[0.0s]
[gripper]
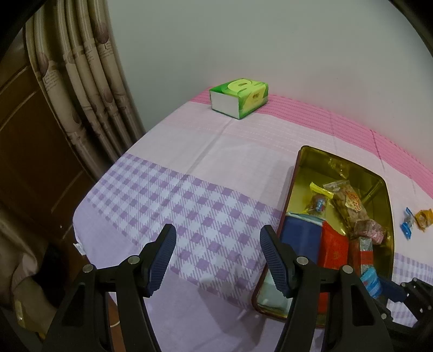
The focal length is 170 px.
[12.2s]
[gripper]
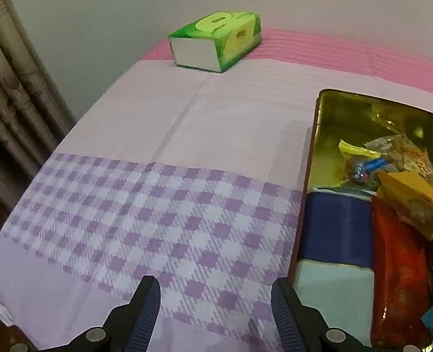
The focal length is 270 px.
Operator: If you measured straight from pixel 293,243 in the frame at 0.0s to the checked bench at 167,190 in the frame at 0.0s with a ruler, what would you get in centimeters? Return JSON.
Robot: {"result_cm": 20.0}
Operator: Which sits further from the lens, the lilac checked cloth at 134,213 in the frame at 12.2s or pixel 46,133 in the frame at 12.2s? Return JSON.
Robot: {"result": "pixel 46,133 in the frame at 12.2s"}
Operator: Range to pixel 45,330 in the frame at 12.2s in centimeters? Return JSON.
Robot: {"result_cm": 18.3}
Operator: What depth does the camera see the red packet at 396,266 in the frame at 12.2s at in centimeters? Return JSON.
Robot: {"result_cm": 15.0}
